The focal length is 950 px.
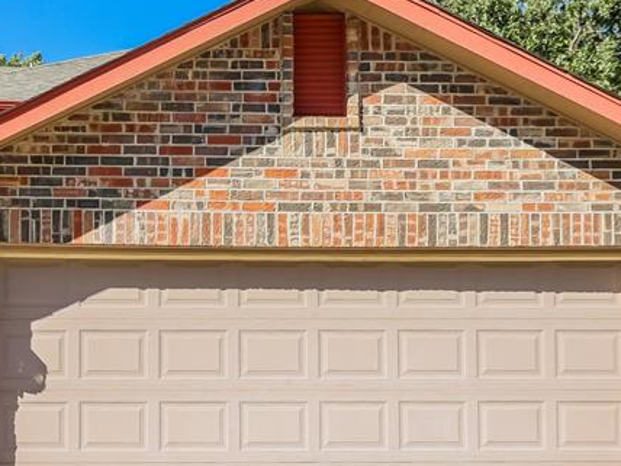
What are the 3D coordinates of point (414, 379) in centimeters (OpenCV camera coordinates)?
(92, 132, 881)

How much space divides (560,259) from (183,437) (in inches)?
148

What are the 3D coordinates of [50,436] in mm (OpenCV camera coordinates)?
(-2307, 1802, 8245)

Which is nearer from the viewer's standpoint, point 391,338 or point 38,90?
point 391,338

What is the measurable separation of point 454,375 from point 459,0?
17.1 metres

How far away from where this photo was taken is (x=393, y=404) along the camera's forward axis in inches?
345

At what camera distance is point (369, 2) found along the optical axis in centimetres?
834

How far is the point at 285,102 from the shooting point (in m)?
8.48

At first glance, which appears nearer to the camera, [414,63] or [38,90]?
[414,63]

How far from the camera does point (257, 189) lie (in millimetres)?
8409

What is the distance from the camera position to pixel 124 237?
26.9 feet

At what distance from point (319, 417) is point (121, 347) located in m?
1.89

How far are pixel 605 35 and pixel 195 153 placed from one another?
14443mm

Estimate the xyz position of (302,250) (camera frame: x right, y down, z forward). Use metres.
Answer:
(-0.08, 0.15, 8.53)

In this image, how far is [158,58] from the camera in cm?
814

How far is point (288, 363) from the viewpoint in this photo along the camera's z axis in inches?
341

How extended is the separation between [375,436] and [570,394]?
183 cm

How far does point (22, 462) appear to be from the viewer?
819 centimetres

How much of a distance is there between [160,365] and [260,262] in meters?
1.29

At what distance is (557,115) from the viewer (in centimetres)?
885
